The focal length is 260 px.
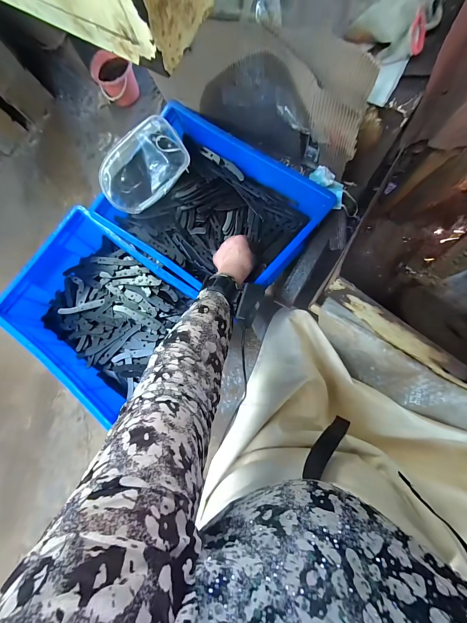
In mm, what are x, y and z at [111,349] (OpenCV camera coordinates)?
(-263, 82, 564)

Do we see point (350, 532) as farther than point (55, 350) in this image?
No

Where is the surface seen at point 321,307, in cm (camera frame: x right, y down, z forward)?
(16.7, -0.7, 49.7)

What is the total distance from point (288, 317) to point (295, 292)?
2.32 inches

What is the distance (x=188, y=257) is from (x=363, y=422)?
19.85 inches

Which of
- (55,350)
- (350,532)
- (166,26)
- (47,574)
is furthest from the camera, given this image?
(55,350)

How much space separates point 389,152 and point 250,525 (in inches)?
21.67

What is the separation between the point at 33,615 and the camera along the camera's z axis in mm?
109

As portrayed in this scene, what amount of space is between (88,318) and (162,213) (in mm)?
294

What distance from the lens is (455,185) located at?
0.402 m

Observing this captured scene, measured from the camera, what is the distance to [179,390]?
245 mm

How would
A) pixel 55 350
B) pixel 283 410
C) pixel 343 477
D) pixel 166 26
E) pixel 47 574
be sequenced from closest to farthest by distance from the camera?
pixel 47 574, pixel 166 26, pixel 343 477, pixel 283 410, pixel 55 350

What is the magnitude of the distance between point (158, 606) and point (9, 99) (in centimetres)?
219.3

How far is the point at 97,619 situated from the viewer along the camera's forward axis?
0.371 ft

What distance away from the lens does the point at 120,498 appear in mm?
160

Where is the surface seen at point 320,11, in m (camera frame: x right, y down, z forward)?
(0.115, -0.395, 0.344)

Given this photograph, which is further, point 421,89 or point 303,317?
point 303,317

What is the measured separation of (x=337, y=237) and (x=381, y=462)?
40.4 centimetres

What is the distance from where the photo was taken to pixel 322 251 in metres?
0.532

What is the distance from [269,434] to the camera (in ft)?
1.352

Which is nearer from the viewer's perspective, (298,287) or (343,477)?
(343,477)

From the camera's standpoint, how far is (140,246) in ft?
1.735

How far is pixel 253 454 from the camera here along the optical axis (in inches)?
15.64
